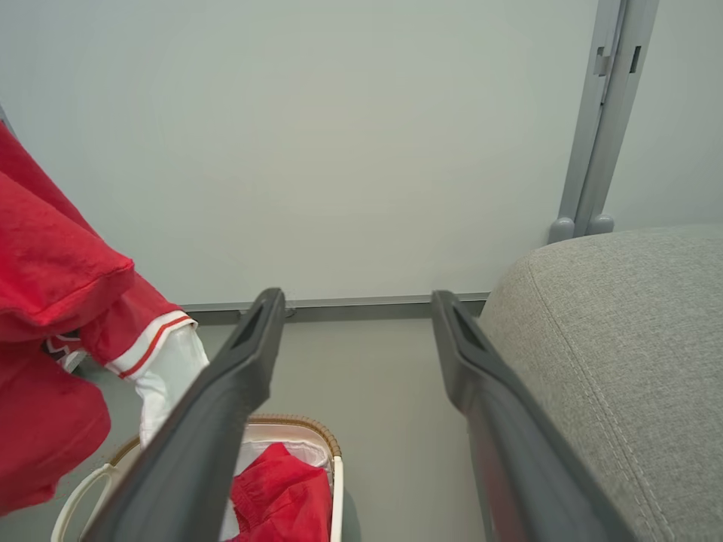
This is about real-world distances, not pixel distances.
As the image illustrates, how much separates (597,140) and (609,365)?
0.47 meters

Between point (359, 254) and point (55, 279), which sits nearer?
point (55, 279)

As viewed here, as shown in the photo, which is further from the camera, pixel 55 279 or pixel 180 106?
pixel 180 106

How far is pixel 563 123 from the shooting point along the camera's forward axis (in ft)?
1.88

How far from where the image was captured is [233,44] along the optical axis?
524mm

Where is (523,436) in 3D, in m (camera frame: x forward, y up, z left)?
(0.065, -0.029, -0.028)

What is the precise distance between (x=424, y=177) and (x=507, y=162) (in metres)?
0.13

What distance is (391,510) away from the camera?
49.7 cm

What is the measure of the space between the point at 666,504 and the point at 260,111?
62.6cm

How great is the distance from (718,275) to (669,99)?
39.1 cm

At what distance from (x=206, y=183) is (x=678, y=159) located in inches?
30.82

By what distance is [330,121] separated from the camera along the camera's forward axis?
583 mm

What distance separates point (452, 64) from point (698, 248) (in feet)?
1.26

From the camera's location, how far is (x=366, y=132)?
1.936ft

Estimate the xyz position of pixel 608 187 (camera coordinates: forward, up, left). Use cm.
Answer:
(62.2, 13.8, -41.1)

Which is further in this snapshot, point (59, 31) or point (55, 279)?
point (59, 31)

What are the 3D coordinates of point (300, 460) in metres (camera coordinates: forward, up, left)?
(0.436, -0.226, 0.073)

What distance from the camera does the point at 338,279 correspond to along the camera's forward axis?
74.9 cm

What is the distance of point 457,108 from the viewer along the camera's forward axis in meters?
0.56

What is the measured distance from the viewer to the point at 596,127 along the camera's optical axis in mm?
577

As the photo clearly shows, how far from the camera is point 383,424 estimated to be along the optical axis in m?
0.61
